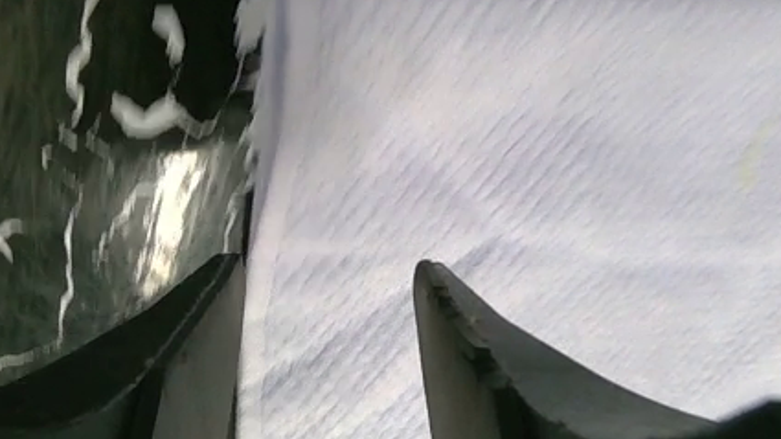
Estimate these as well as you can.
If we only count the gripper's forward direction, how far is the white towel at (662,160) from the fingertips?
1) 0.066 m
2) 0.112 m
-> 1
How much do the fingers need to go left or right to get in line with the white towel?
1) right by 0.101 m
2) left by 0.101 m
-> 1
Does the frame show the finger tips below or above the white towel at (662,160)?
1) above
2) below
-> 2
